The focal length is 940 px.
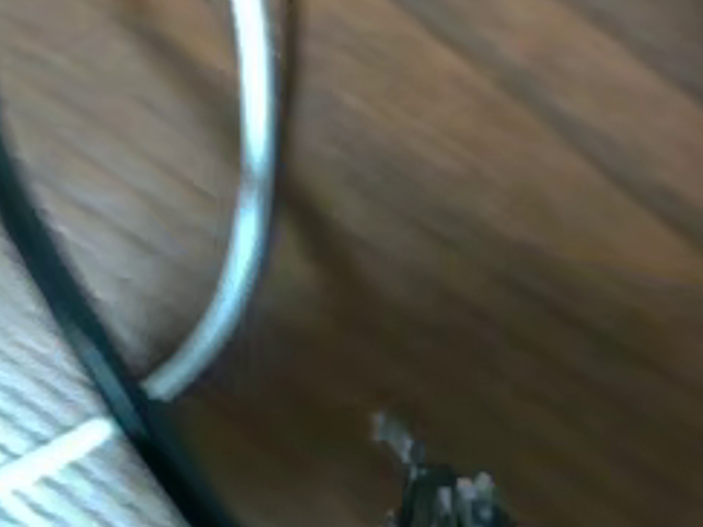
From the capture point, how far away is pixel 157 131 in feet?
0.434

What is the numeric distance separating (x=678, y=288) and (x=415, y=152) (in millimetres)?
38

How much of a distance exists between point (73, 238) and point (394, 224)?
0.045 m

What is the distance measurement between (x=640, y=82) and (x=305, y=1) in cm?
4.7

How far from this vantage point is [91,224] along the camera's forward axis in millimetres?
131

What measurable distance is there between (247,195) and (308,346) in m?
0.023

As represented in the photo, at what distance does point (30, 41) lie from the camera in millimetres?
131

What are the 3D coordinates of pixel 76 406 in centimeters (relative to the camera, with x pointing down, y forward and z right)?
(2.1, 13.0, -3.9)

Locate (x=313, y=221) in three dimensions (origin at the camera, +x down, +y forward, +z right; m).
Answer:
(-0.006, 0.133, -0.006)

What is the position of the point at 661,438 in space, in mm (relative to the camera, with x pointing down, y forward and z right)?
(23, 136, 39)

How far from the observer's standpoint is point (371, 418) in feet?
0.436

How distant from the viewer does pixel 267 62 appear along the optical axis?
133 mm

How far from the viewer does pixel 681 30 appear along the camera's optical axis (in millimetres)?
138

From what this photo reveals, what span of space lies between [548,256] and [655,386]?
0.022 meters

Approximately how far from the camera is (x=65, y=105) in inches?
5.17

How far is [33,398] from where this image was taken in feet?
0.426

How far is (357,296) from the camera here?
0.438 ft

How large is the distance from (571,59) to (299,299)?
0.163 ft
